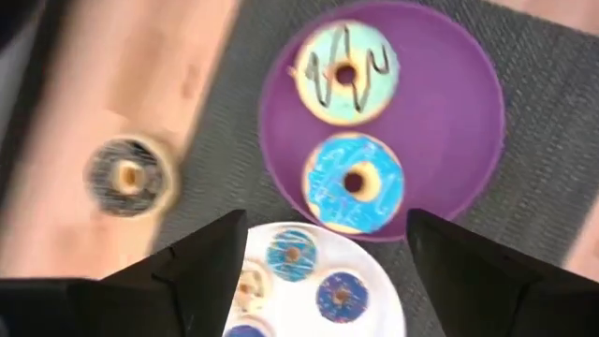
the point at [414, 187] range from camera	0.261 metres
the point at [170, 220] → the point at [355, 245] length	0.182 metres
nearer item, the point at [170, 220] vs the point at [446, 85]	the point at [446, 85]
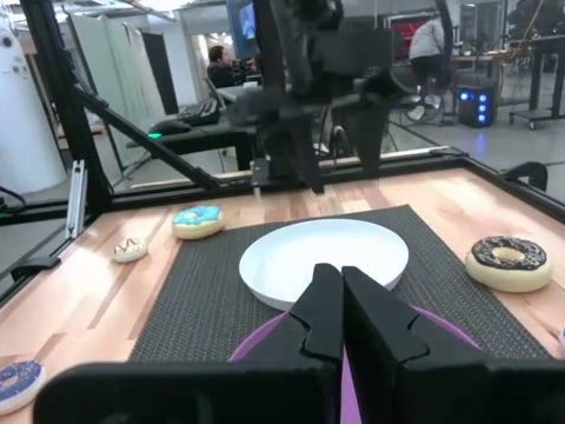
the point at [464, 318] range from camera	0.345 metres
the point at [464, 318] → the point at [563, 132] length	4.416 metres
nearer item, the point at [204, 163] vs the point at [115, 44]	the point at [204, 163]
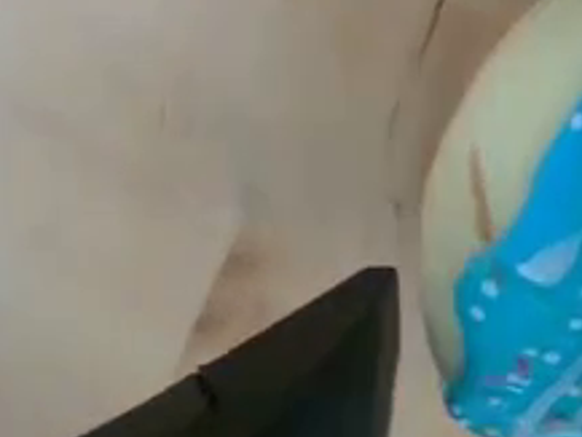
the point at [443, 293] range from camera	0.093 metres
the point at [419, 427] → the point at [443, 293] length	0.056 metres
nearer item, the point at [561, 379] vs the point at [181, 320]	the point at [561, 379]
